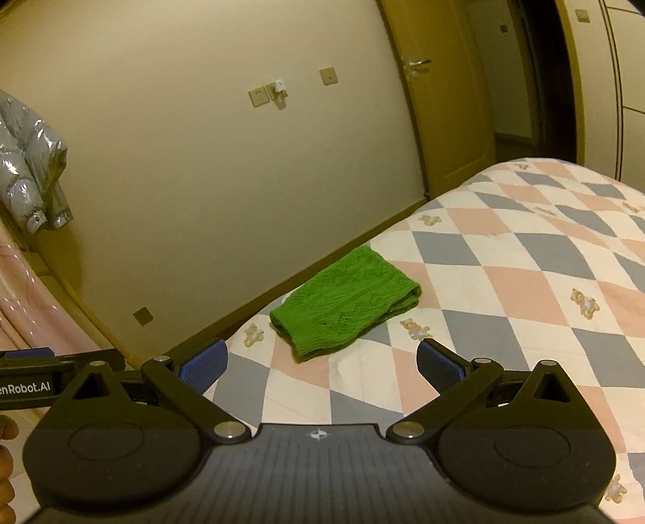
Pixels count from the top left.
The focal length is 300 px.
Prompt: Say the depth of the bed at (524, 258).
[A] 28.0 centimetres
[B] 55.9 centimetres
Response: B

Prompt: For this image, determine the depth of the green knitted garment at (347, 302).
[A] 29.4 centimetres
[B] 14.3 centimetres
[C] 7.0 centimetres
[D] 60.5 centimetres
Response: D

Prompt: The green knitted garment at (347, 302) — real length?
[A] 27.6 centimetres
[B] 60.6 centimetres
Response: A

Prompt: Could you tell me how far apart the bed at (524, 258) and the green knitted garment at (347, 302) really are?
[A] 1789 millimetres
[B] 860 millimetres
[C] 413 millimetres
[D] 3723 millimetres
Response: C

